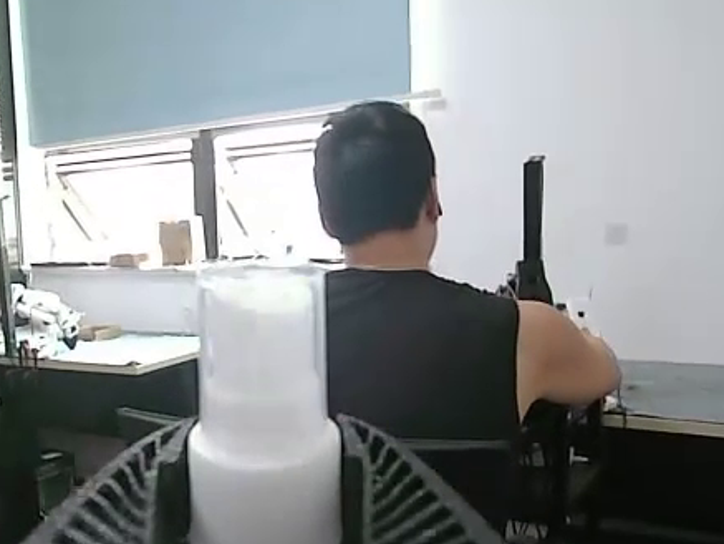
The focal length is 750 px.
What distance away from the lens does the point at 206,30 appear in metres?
2.332

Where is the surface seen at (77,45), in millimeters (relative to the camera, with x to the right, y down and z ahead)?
(-992, -788, 2588)

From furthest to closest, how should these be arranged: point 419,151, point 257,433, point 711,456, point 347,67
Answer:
point 347,67 > point 711,456 > point 419,151 > point 257,433

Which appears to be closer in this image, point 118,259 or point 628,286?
point 628,286

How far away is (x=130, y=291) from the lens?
8.619 ft

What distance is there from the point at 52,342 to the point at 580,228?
61.11 inches

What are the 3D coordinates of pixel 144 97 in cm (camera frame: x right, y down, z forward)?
(-72.1, -58.2, 247.6)

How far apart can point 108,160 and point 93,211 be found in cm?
21.2

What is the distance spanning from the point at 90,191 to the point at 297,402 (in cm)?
286.9

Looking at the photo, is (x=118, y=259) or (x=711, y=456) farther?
(x=118, y=259)

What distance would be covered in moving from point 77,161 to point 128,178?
10.21 inches

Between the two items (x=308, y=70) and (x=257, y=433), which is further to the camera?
(x=308, y=70)

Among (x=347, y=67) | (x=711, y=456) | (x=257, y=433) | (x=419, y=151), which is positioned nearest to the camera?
(x=257, y=433)

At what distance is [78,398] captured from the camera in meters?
2.271

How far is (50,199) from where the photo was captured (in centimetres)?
285.4

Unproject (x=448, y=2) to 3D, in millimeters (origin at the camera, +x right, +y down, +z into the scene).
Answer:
(218, -690, 1988)

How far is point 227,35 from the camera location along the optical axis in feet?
7.529

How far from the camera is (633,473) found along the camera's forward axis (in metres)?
1.621

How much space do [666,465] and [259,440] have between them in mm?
1661

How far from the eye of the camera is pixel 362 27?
2095mm

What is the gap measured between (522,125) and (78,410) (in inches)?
60.99

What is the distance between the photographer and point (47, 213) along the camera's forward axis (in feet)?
9.387

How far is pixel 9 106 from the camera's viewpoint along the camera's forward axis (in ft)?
9.054
